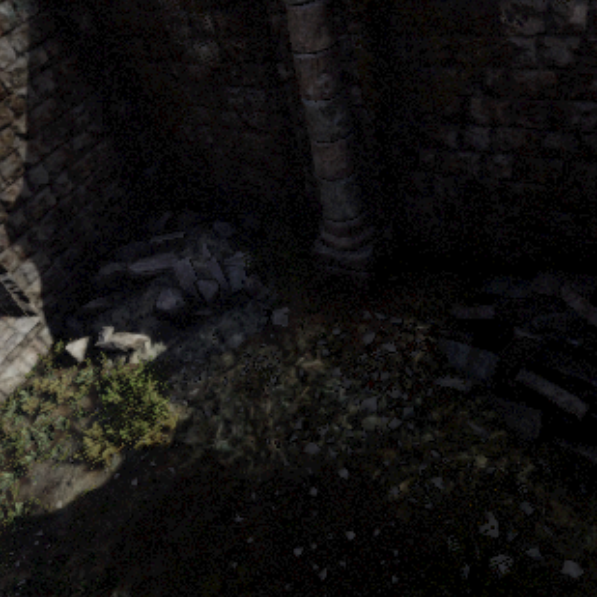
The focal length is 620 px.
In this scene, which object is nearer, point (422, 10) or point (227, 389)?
point (422, 10)

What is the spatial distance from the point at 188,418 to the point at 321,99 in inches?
199

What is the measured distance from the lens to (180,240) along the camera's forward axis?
36.2 feet

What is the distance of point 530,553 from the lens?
24.8 feet

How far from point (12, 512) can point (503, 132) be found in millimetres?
8444

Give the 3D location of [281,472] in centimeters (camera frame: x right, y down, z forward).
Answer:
(-26, 220, 879)

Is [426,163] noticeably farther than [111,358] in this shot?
No

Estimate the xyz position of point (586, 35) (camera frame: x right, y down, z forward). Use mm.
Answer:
(3149, -2891, 6474)

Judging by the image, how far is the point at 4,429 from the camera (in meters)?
9.88

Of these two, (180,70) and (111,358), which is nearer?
(180,70)

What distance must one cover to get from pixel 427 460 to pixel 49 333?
262 inches

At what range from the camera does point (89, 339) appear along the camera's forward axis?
10.7 m

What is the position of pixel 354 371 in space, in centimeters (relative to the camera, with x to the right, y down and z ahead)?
(79, 97, 939)

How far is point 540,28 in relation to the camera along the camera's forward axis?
6.62 meters

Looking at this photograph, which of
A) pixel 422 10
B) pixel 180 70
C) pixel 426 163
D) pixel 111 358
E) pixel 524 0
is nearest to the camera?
pixel 524 0

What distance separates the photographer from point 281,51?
25.9 ft

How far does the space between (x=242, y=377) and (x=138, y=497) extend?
2151mm

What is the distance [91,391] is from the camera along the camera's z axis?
10273 mm

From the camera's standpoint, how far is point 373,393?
9.16 metres

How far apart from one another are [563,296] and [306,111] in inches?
167

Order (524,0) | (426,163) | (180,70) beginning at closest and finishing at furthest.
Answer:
(524,0), (426,163), (180,70)

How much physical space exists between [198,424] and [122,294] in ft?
9.60

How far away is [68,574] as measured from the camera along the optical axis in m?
8.60
